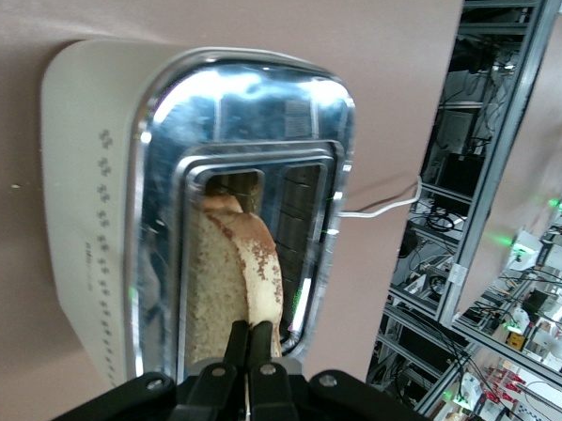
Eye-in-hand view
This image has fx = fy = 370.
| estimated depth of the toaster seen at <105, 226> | 175 mm |
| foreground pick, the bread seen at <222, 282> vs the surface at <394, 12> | the bread seen at <222, 282> |
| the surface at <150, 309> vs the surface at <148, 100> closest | the surface at <148, 100> |
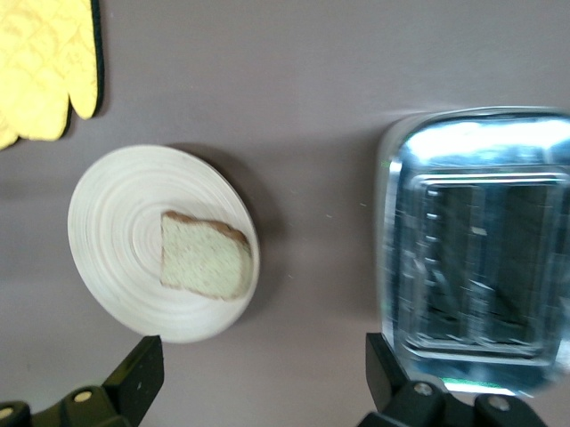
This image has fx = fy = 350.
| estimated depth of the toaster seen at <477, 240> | 278 mm |
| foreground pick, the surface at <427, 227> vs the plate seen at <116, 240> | the surface at <427, 227> |
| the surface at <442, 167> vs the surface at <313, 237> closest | the surface at <442, 167> |
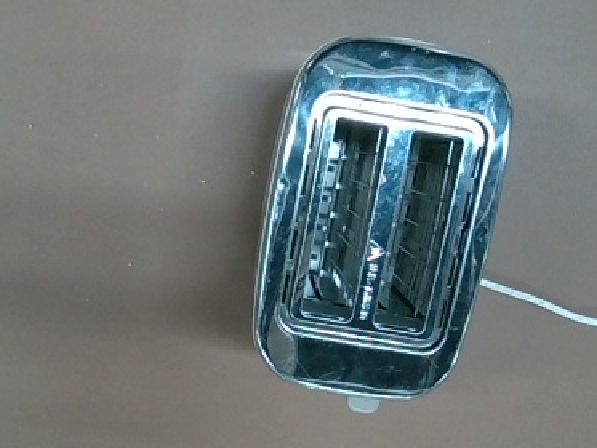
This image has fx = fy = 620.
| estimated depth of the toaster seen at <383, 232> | 432 mm |
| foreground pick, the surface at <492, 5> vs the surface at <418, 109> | the surface at <418, 109> |
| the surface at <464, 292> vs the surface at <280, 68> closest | the surface at <464, 292> |
